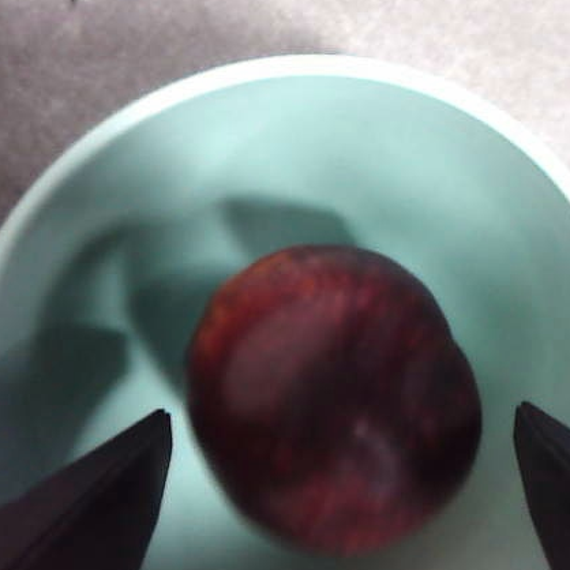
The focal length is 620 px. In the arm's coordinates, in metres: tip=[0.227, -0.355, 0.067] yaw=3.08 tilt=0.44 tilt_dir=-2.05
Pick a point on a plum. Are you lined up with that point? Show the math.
Plum: pixel (332, 411)
Going straight down, the gripper lands at: (350, 423)
Gap right in the picture ≈ -0.006 m
Gap up in the picture ≈ 0.007 m
Picture right, in the arm's axes = (cos(yaw), sin(yaw)) = (cos(3.08), sin(3.08)) = (-0.998, 0.062)
Picture up, in the arm's axes = (-sin(yaw), cos(yaw)) = (-0.062, -0.998)
Move = gap right × picture right + gap up × picture up = -0.006 × (-0.998, 0.062) + 0.007 × (-0.062, -0.998) = (0.006, -0.007) m
Goal = tip + move = (0.227, -0.355) + (0.006, -0.007) = (0.233, -0.362) m
Distance to move = √(0.006² + (-0.007)²) = 0.009 m
Lined up (within 0.02 m)? 0.009 < 0.02, so yes
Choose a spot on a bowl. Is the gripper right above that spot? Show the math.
Bowl: pixel (310, 70)
Going straight down, the gripper lands at: (350, 423)
Gap right in the picture ≈ -0.010 m
Gap up in the picture ≈ 0.064 m
Picture right, in the arm's axes = (cos(yaw), sin(yaw)) = (cos(3.08), sin(3.08)) = (-0.998, 0.062)
Picture up, in the arm's axes = (-sin(yaw), cos(yaw)) = (-0.062, -0.998)
Move = gap right × picture right + gap up × picture up = -0.010 × (-0.998, 0.062) + 0.064 × (-0.062, -0.998) = (0.006, -0.064) m
Goal = tip + move = (0.227, -0.355) + (0.006, -0.064) = (0.233, -0.419) m
Distance to move = √(0.006² + (-0.064)²) = 0.064 m
Lined up (within 0.02 m)? 0.064 ≥ 0.02, so no
